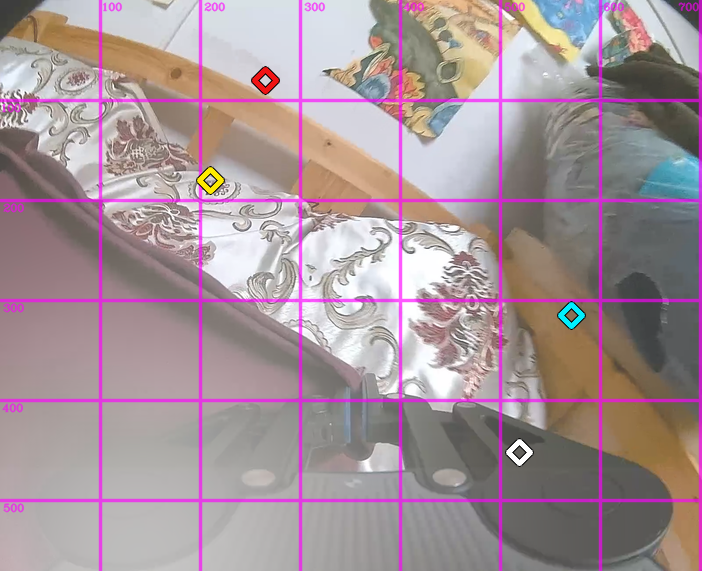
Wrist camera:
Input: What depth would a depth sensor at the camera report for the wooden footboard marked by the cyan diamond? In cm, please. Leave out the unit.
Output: 39.5
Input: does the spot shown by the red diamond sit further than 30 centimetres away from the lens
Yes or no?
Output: yes
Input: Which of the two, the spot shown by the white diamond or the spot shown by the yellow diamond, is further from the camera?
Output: spot shown by the yellow diamond
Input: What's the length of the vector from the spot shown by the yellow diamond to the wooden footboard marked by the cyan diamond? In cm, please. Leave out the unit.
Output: 55.5
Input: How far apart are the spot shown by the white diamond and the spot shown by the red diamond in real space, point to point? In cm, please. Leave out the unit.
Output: 59.9
